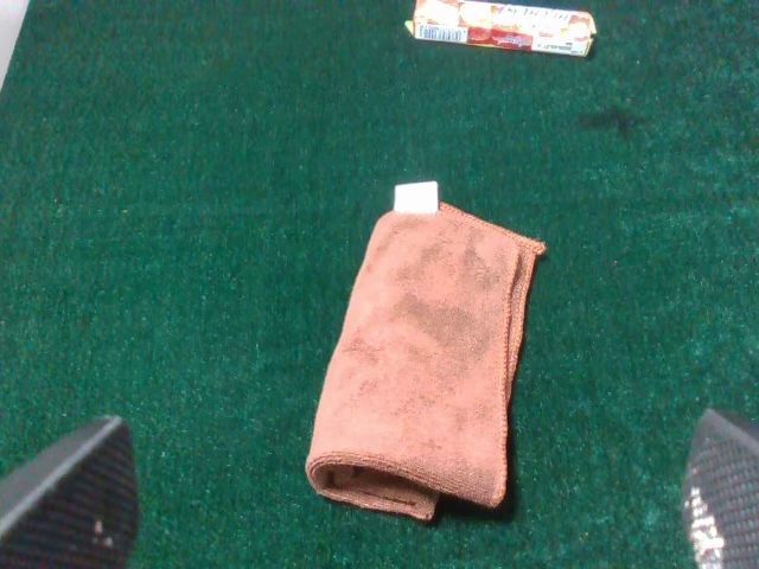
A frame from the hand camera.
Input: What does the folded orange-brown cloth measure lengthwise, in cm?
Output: Somewhere around 17.5 centimetres.
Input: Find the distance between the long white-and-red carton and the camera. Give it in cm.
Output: 52.3 centimetres or so.
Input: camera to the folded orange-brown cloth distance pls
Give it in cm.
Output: Depth: 37.1 centimetres.
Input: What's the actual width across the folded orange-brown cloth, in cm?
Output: Looks like 9.7 centimetres.
